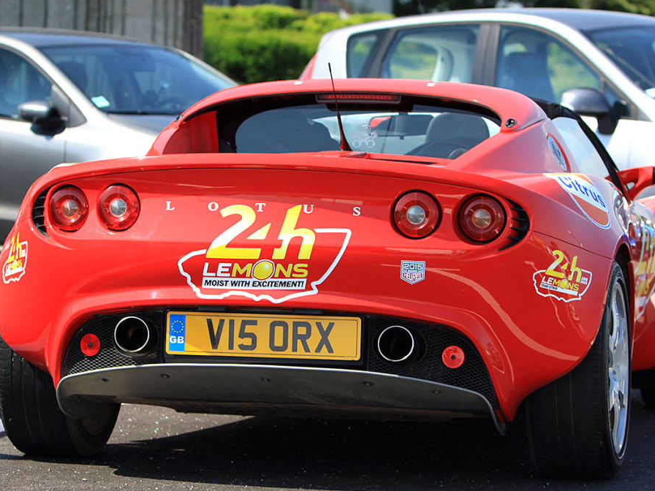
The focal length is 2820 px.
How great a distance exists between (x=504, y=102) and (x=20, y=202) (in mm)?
8955

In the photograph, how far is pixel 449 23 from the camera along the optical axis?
1850cm

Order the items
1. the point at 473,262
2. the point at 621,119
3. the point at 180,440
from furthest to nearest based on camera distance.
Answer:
the point at 621,119
the point at 180,440
the point at 473,262

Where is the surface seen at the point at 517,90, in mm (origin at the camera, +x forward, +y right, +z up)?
(17599, 1189, 970)

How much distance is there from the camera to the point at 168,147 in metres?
9.43

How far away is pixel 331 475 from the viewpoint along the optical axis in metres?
8.89

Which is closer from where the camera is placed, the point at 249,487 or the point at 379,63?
the point at 249,487

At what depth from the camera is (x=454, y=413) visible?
317 inches

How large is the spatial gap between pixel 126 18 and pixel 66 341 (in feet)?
108

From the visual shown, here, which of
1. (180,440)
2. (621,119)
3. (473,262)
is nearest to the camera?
(473,262)

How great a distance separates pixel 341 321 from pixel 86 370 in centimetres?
88

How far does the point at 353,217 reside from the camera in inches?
311

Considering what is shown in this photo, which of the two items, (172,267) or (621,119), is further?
(621,119)

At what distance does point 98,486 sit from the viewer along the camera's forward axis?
8.44 metres

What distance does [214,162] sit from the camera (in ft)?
26.4

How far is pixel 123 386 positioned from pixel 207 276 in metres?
0.51

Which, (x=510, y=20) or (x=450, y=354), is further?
(x=510, y=20)

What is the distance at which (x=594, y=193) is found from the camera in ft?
29.5

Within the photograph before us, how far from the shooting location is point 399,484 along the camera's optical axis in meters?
8.66

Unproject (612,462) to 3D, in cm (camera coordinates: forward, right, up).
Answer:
(864, 87, -67)

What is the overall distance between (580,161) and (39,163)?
7699mm

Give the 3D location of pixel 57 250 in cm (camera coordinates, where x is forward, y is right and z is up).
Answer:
(831, -80, -2)

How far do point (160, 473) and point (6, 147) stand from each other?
937cm
